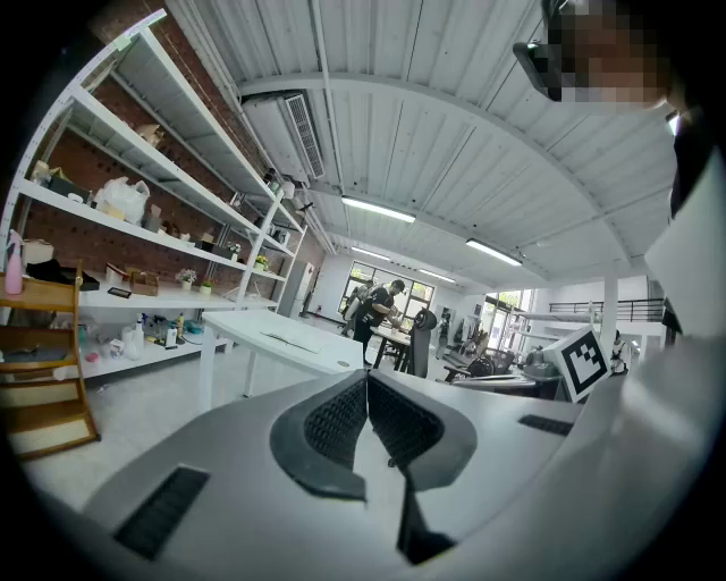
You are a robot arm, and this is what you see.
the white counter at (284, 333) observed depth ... 0.86 meters
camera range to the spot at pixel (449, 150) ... 1.51 meters
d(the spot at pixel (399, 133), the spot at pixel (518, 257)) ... 3.05 meters
